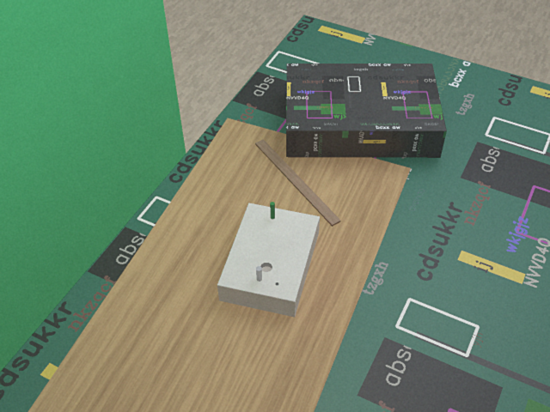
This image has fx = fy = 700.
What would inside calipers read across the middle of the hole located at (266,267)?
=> roughly 0.6 in
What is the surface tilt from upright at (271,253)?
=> roughly 90 degrees
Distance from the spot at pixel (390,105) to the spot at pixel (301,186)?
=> roughly 6.8 in
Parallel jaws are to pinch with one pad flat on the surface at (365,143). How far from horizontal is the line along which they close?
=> roughly 0 degrees
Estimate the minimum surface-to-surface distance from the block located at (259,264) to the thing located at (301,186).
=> roughly 0.8 in
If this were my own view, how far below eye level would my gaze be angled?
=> roughly 49 degrees
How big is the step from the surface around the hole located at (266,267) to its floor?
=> roughly 0.3 in
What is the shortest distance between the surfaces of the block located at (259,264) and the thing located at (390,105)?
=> roughly 4.8 in
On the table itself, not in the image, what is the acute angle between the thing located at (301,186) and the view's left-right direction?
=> roughly 56 degrees
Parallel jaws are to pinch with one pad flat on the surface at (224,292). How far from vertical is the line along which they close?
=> roughly 90 degrees
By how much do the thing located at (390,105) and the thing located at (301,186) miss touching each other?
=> roughly 0.3 in
